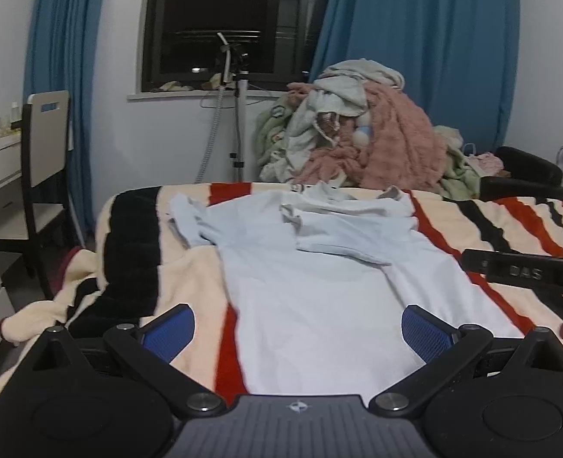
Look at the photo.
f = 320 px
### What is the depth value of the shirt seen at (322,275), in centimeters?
47.1 cm

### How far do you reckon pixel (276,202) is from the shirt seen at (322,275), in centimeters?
21.4 cm

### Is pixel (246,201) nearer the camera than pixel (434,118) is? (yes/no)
Yes

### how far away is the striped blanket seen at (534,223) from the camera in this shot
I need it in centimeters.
69.2 cm

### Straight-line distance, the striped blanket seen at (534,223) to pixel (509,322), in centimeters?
53.0 cm

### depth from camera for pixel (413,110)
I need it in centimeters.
129.3 cm

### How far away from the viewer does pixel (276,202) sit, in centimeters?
63.4 cm

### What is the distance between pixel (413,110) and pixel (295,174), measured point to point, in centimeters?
61.1 cm

